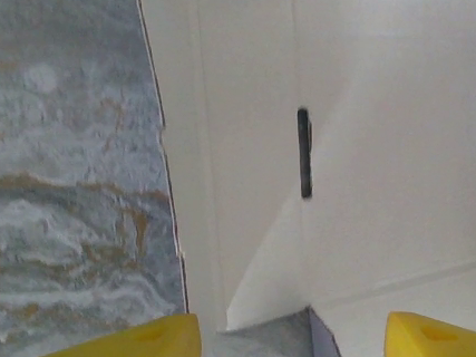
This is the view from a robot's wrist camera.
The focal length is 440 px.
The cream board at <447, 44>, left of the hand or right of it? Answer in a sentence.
From the hand's current position, the cream board at <447, 44> is to the right.
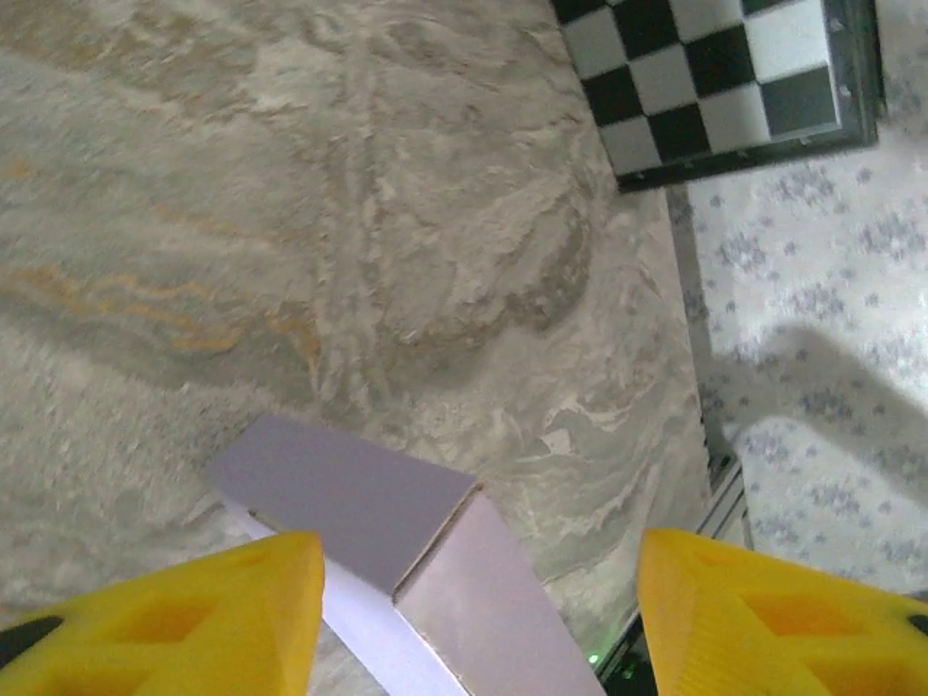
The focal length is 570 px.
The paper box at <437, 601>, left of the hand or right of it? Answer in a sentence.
From the hand's current position, the paper box at <437, 601> is to the left.
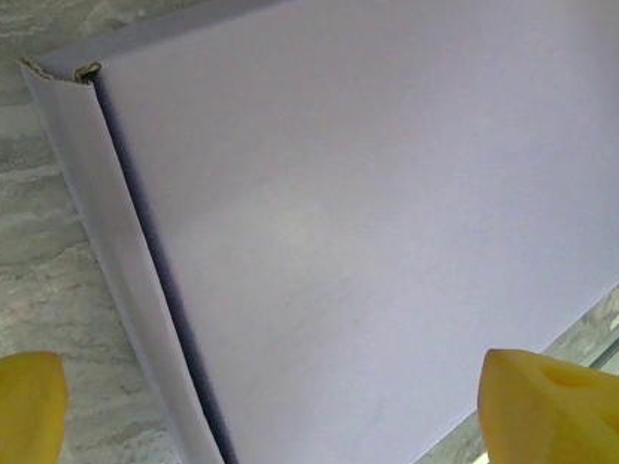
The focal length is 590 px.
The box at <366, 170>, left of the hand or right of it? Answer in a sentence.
From the hand's current position, the box at <366, 170> is to the right.
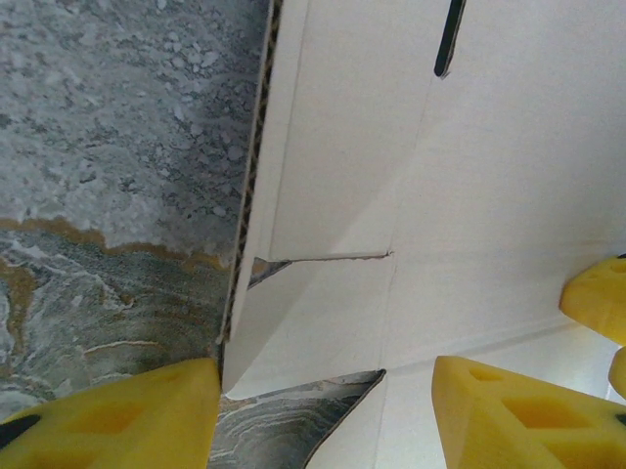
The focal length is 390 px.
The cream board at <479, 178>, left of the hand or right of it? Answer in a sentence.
From the hand's current position, the cream board at <479, 178> is to the right.
